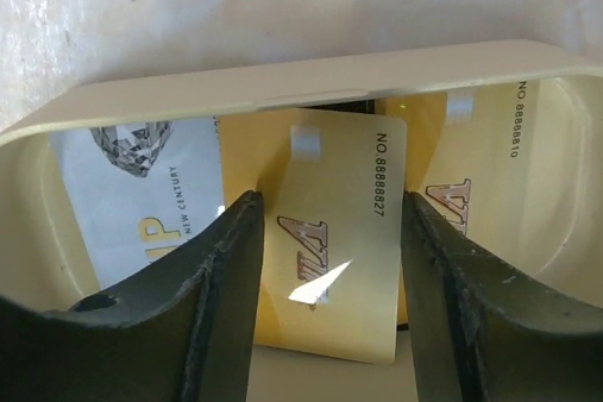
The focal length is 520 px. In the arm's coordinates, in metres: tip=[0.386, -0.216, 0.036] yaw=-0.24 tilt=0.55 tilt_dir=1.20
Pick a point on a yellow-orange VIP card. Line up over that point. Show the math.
Yellow-orange VIP card: pixel (318, 157)
Where the gripper would land: (331, 205)
Error right in the picture ~ -0.004 m
Error up in the picture ~ 0.017 m
Picture right, in the arm's axes = (cos(yaw), sin(yaw)) = (cos(-0.24), sin(-0.24)) = (0.971, -0.238)
Picture up, in the arm's axes = (-sin(yaw), cos(yaw)) = (0.238, 0.971)
Move = error right * picture right + error up * picture up = -0.004 * (0.971, -0.238) + 0.017 * (0.238, 0.971) = (0.000, 0.017) m
New position = tip + move = (0.386, -0.216) + (0.000, 0.017) = (0.386, -0.199) m
Distance to move = sqrt(0.000**2 + 0.017**2) = 0.017 m
Already lined up (within 0.02 m)? 0.017 < 0.02, so yes
